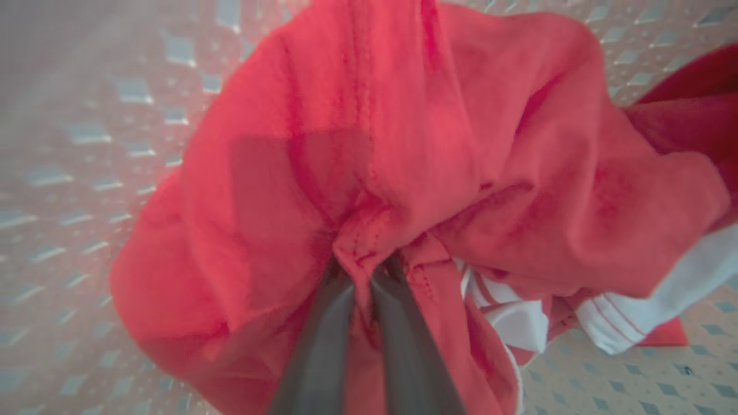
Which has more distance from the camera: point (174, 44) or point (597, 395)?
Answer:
That would be point (597, 395).
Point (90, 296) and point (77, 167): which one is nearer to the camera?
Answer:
Point (77, 167) is closest.
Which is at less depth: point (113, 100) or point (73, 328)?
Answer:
point (113, 100)
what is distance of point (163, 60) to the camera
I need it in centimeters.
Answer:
Its depth is about 8.6 centimetres.
